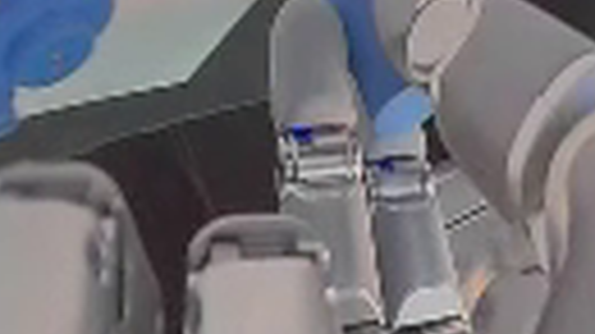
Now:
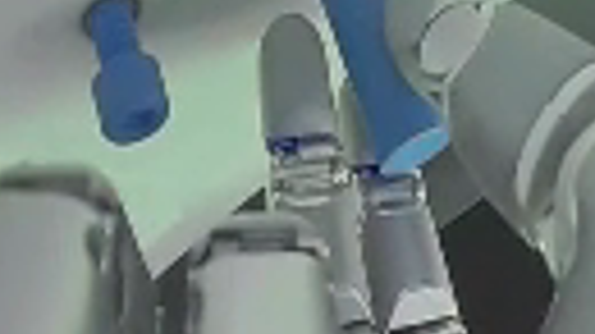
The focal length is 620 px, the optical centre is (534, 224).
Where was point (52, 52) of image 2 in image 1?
out of view
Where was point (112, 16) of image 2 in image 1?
out of view
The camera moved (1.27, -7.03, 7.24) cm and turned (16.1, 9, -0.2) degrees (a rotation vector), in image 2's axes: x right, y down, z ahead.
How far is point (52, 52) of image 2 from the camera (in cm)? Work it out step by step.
In image 1: out of view, so can't triangulate
Estimated depth: about 9.8 cm
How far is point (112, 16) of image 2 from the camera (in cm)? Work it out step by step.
In image 1: out of view, so can't triangulate
Estimated depth: about 9.5 cm
